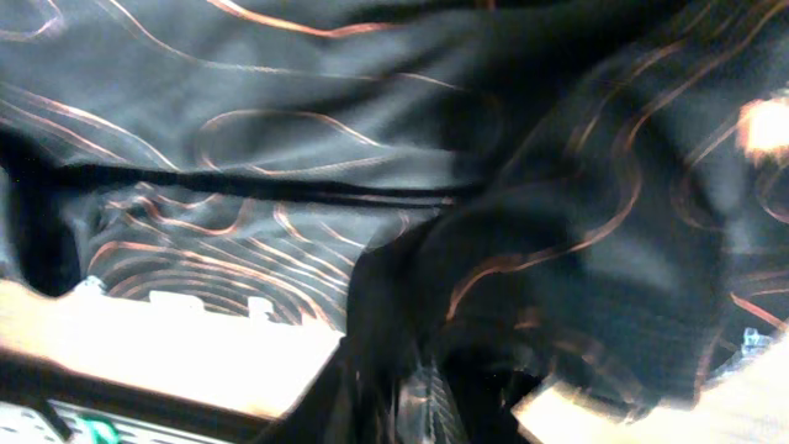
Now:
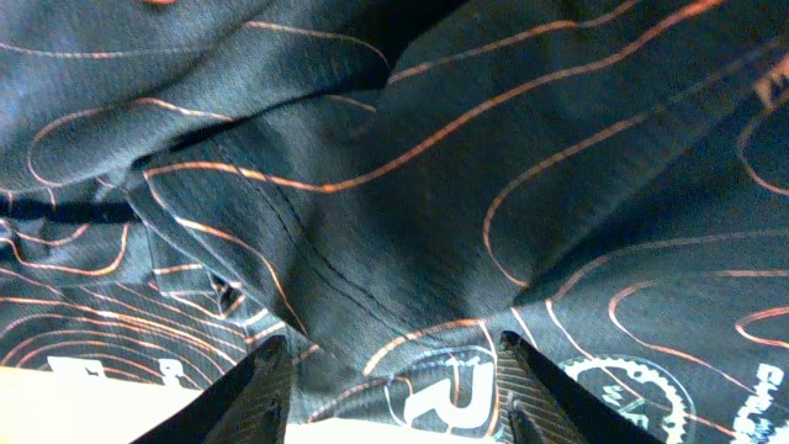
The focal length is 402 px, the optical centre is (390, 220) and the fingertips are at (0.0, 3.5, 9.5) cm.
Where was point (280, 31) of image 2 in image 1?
[431, 83]
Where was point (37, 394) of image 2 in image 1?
[132, 319]
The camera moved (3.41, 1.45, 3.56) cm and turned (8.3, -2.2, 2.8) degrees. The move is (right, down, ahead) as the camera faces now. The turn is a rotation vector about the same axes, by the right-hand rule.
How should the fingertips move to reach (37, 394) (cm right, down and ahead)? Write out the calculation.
Match in image 1: (132, 319)
Lens distortion: small
With the camera's turn undone = (132, 319) rotated by (-8.3, 2.2, -2.8) degrees = (148, 393)
Parallax in x = 148 - 37 = 111 px
Pixels from centre = 148 - 390 = -242 px
Depth = (focal length · move right - pixels from centre · move ahead) / parallax = (402 · 3.41 - (-242) · 3.56) / 111 = (1370.82 - (-861.52)) / 111 = 2232.34 / 111 = 20.1 cm
Right of the camera ≈ -17.9 cm
Down from the camera ≈ 8.8 cm
From the fingertips = (right, down, depth) - fingertips = (-17.9, 8.8, 20.1) - (0.0, 3.5, 9.5) = (-17.9, 5.3, 10.6) cm
Between the fingers? no
